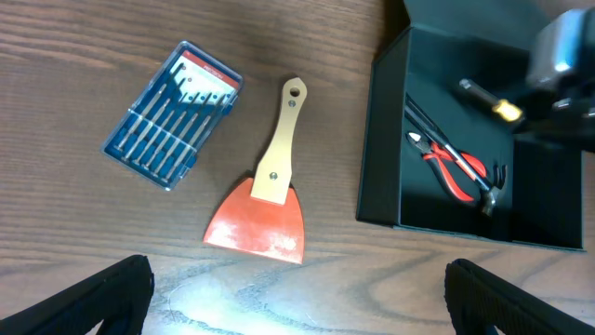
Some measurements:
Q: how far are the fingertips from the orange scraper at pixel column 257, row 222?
Distance is 19.6 cm.

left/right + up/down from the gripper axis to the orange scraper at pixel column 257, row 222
Shift 4.0 cm to the left and 10.1 cm down.

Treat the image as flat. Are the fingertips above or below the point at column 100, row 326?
In the image, the fingertips are above the point at column 100, row 326.

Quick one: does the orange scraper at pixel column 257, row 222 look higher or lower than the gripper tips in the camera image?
In the camera image, the orange scraper at pixel column 257, row 222 appears higher than the gripper tips.

